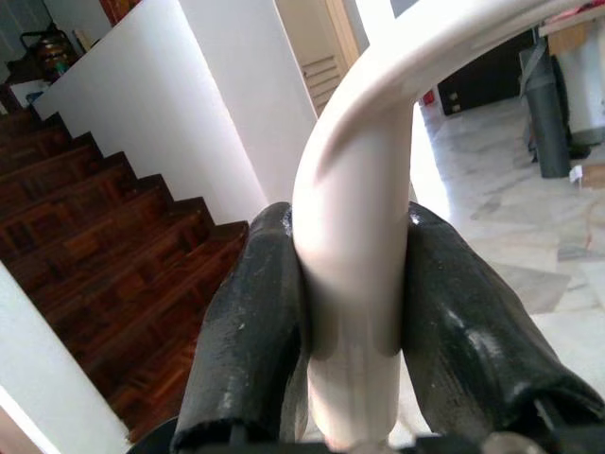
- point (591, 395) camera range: 7 centimeters.
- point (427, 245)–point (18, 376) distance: 112 centimeters.
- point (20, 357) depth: 89 centimeters.
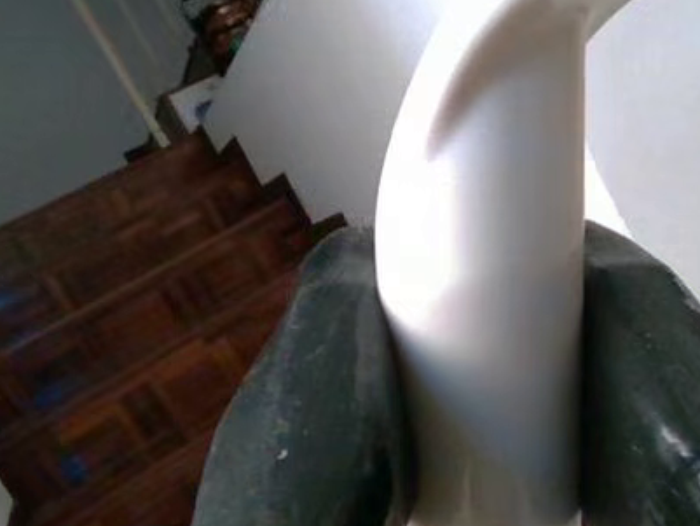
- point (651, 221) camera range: 84 centimeters.
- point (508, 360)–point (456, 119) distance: 2 centimeters.
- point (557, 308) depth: 7 centimeters.
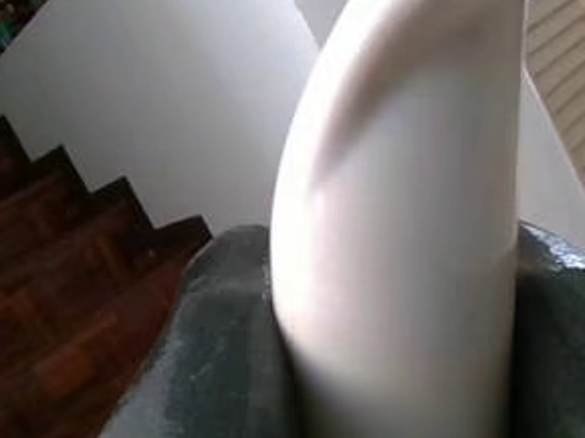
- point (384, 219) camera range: 6 centimeters.
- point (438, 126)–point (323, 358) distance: 2 centimeters.
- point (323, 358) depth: 7 centimeters.
